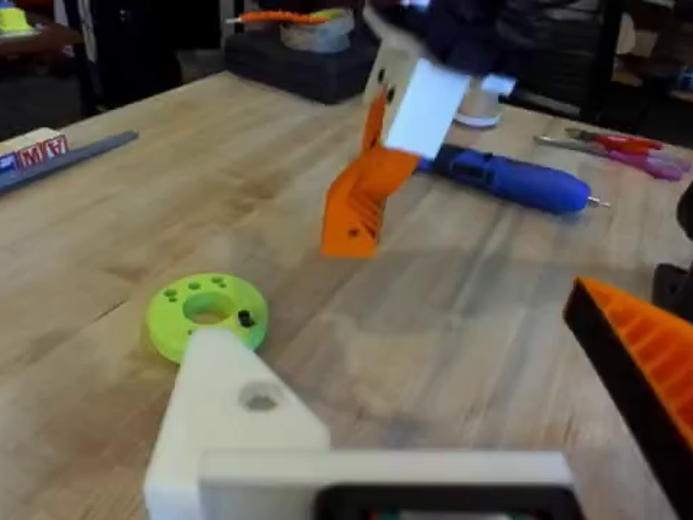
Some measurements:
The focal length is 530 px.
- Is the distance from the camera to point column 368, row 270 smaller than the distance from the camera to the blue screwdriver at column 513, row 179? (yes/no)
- Yes
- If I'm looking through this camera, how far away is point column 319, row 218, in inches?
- 21.4 in.
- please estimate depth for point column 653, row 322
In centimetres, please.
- 14.1 cm.
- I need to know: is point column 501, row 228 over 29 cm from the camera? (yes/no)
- Yes
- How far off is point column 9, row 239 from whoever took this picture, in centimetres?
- Its depth is about 46.3 cm.
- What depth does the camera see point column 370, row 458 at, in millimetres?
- It's about 96 mm away.
